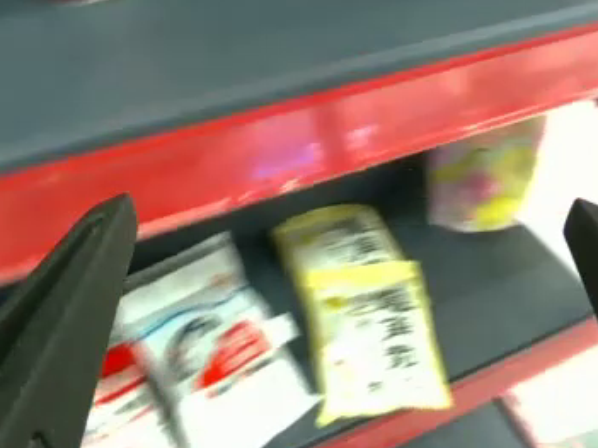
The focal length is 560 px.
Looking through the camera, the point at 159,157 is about 24.3 cm away.
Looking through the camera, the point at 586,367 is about 113.7 cm away.
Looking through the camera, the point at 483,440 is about 94.4 cm away.
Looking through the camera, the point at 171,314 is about 60.1 cm away.
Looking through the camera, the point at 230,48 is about 28.2 cm away.
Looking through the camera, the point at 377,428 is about 56.2 cm away.
